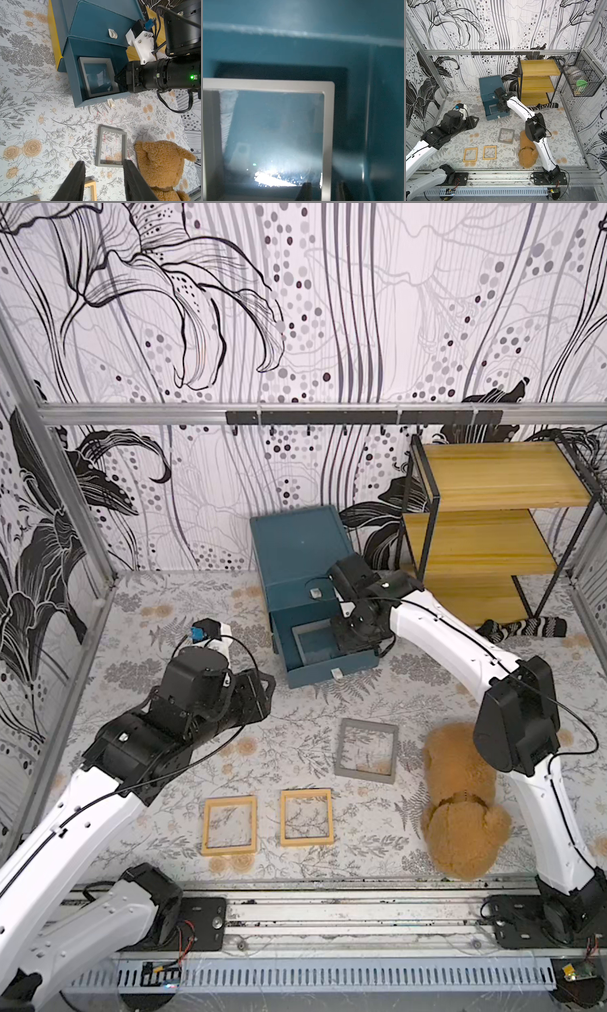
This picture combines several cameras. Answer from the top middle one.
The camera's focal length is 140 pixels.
How far forward is the grey brooch box at pixel 263,150, measured from the fingertips along where the gripper points? Reply in plain English.
The forward offset of the grey brooch box at pixel 263,150 from the gripper's fingertips along the approach axis is 0.034 meters.
Determine the lateral and vertical displacement of the end effector required to align it with the grey brooch box at pixel 263,150 in the tool frame. Reply in plain English.
The sideways and vertical offset from the gripper's axis to the grey brooch box at pixel 263,150 is 0.056 meters to the left and 0.002 meters up.
